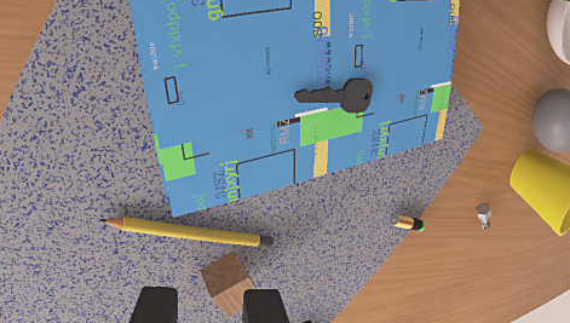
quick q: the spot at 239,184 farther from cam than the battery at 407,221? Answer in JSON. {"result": false}
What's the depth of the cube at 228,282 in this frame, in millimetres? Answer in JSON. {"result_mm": 252}
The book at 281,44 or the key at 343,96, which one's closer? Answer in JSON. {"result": "book"}
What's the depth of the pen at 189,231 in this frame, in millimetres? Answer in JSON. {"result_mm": 237}
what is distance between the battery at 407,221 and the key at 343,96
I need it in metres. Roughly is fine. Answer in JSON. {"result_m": 0.16}
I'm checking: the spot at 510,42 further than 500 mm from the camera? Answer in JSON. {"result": false}
